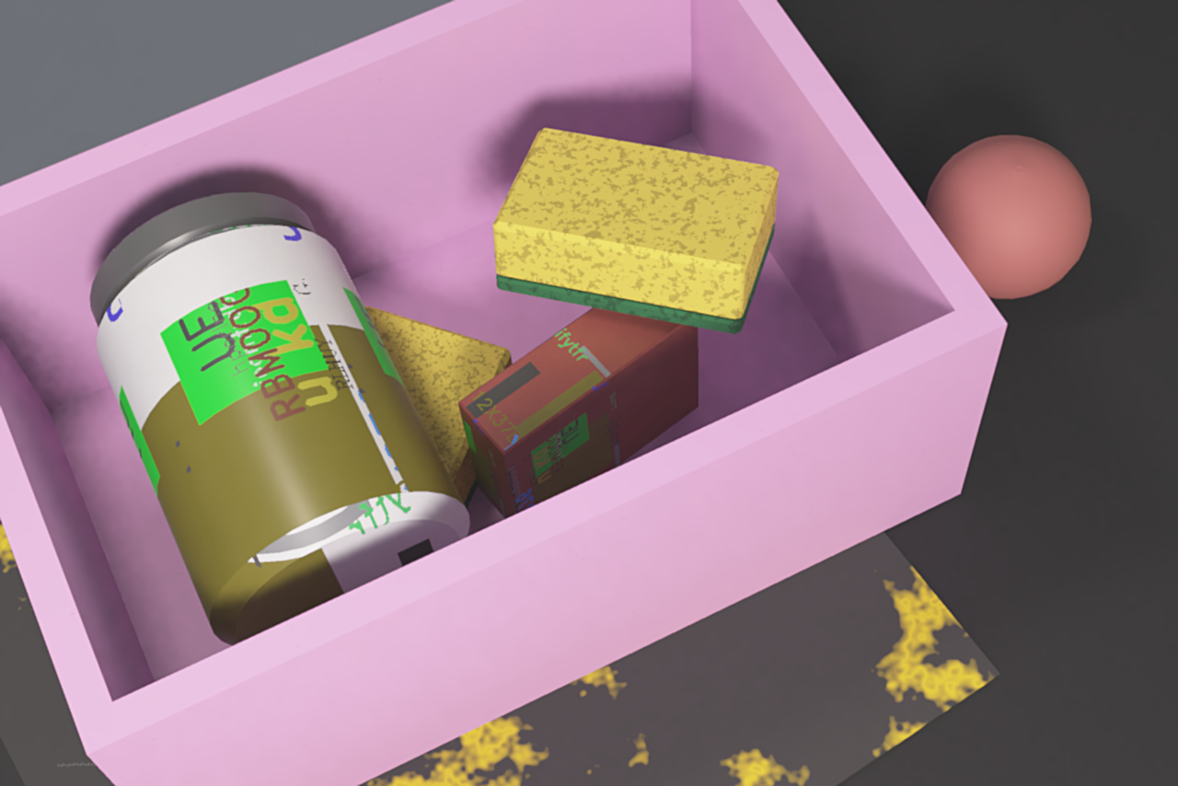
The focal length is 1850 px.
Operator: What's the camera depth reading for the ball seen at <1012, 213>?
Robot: 66.6 cm
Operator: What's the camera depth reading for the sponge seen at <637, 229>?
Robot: 61.4 cm
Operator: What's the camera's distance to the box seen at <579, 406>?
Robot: 62.6 cm
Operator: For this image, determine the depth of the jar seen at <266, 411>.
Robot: 56.7 cm
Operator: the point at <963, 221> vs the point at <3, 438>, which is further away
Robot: The point at <963, 221>
